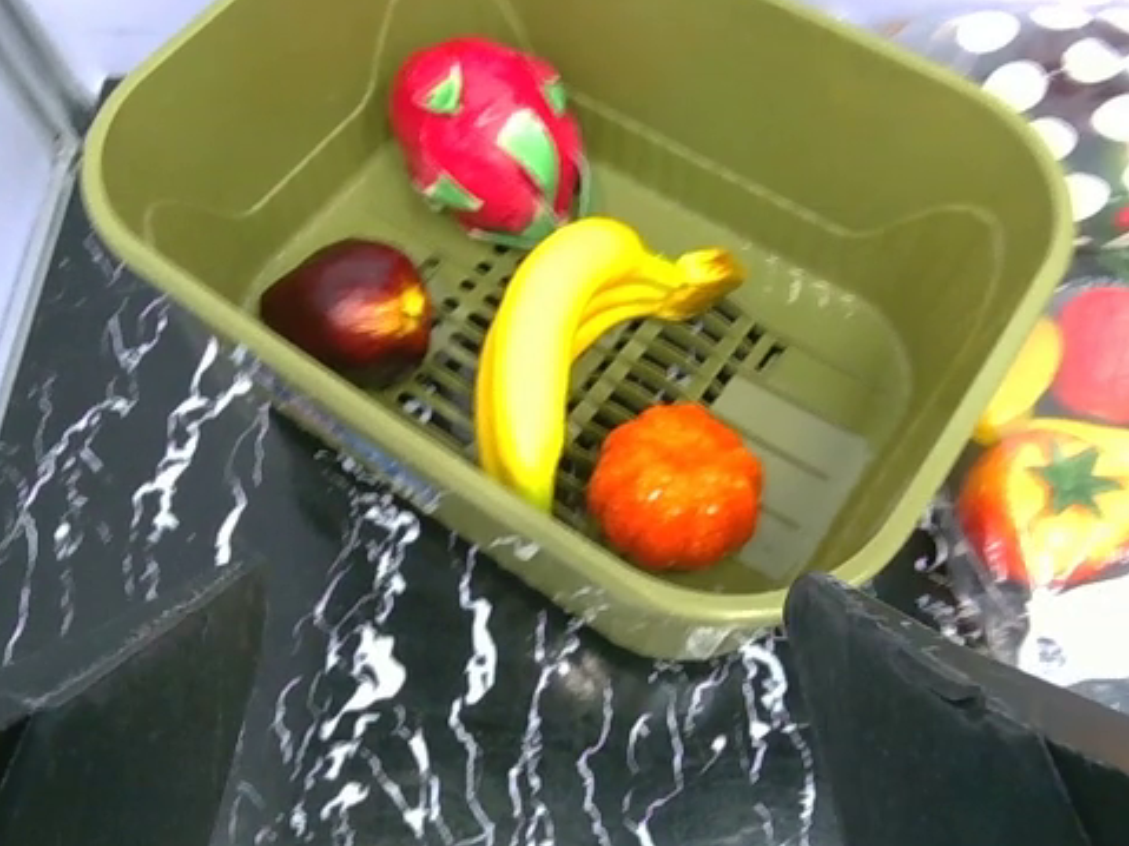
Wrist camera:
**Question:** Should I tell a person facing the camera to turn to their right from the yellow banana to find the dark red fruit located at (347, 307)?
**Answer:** yes

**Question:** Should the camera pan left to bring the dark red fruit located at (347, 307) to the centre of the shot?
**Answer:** yes

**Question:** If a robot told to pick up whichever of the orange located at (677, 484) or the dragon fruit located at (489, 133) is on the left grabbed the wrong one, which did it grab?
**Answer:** the orange

